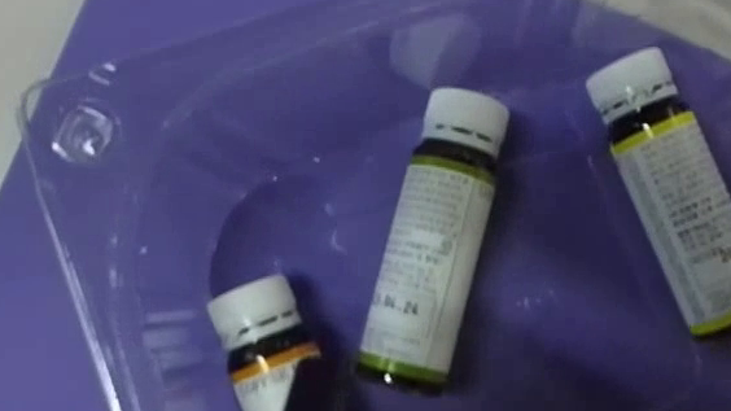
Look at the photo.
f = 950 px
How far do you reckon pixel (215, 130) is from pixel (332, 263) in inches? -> 1.9 in
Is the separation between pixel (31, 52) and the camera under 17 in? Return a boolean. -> true
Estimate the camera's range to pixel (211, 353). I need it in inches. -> 10.2 in
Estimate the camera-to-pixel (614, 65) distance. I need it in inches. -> 10.0 in
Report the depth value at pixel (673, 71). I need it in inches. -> 10.7 in
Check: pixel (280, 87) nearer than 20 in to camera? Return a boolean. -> true
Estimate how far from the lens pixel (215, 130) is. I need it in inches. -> 10.5 in
